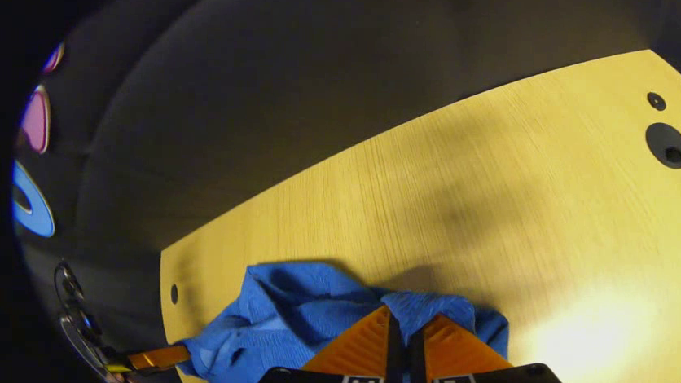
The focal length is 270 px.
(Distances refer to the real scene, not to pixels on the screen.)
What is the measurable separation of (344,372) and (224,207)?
1.335ft

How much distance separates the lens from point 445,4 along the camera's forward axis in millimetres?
131

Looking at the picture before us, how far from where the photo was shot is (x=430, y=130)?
264mm

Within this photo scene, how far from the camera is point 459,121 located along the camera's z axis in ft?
0.813

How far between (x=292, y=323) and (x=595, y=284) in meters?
0.271

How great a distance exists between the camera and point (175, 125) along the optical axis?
0.213 meters

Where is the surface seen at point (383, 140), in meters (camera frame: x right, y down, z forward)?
(0.049, -0.068, 0.296)

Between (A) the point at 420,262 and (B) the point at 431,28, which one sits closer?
(B) the point at 431,28

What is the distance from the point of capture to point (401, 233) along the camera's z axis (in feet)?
0.771

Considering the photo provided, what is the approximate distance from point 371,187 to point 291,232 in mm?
124

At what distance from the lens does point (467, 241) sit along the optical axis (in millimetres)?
195

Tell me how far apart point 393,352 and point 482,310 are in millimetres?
115

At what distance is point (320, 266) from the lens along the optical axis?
25.7 centimetres

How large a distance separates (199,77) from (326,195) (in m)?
0.206

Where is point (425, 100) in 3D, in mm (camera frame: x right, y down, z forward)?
(87, -111, 251)

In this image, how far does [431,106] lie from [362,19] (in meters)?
0.148

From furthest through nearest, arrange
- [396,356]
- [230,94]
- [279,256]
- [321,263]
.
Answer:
[279,256] → [321,263] → [230,94] → [396,356]

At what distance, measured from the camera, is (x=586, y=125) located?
0.158 m

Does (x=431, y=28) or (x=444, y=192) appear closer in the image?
(x=431, y=28)

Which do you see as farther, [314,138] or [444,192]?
[314,138]

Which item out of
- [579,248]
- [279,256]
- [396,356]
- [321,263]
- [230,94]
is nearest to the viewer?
[396,356]

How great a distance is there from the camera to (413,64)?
0.650 feet

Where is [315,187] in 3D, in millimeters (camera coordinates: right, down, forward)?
(-32, -5, 329)
